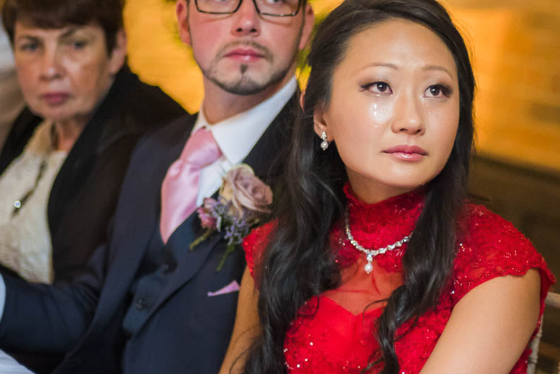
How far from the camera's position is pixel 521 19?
466 centimetres

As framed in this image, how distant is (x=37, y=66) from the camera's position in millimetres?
2849

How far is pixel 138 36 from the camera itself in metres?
4.84

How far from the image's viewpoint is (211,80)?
2.44m

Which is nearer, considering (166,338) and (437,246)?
(437,246)

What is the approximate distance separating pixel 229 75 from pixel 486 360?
0.96m

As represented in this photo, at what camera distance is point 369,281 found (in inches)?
73.9

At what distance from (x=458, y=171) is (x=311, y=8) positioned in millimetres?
788

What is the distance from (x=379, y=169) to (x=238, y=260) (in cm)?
56

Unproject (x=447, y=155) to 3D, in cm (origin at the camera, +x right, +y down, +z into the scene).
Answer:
(26, -5, 179)

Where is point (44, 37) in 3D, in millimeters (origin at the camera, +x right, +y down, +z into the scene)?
(-558, -358, 2864)

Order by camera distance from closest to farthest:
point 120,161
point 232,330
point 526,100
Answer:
point 232,330 < point 120,161 < point 526,100

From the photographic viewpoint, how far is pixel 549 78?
178 inches

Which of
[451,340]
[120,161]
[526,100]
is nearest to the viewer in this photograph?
[451,340]

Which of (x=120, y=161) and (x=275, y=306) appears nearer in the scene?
(x=275, y=306)

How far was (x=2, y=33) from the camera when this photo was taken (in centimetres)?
361

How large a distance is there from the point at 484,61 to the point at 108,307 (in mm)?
2852

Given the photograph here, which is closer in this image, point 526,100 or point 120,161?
point 120,161

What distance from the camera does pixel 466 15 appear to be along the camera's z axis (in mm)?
4859

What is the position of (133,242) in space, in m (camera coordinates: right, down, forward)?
(-0.29, 0.11, 2.42)

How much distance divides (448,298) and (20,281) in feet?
3.40

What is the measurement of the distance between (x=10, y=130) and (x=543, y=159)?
2207 millimetres

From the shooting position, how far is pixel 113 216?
2646mm
